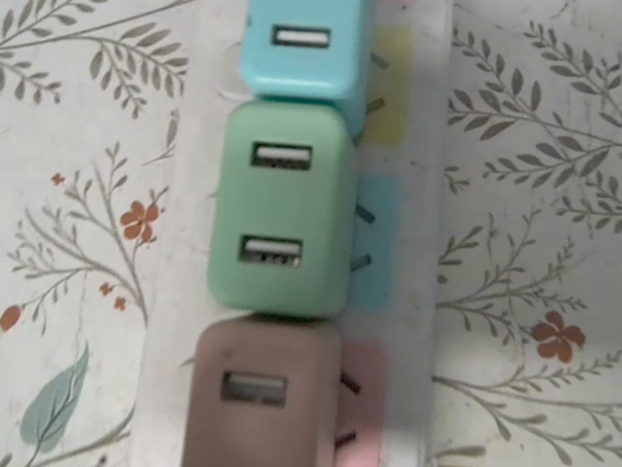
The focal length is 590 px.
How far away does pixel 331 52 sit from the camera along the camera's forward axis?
119 mm

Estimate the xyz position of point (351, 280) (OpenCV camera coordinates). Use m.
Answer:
(0.011, 0.011, 0.154)

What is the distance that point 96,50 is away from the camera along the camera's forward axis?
0.210 m

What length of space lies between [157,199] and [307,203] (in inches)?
3.89

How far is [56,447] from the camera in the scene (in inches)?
7.74

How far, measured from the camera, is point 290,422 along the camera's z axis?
0.114 meters

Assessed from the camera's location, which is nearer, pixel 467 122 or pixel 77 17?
pixel 467 122

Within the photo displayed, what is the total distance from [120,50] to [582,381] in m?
0.184

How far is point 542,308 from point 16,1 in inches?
8.27

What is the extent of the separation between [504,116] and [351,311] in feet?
0.276

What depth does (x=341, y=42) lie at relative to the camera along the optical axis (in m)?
0.119

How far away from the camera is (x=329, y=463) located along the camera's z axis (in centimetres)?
12.8

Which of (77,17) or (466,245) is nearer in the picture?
(466,245)

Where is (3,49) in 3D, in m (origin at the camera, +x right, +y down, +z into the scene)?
(-0.111, -0.063, 0.214)

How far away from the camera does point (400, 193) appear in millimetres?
156

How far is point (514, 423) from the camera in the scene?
0.588 feet
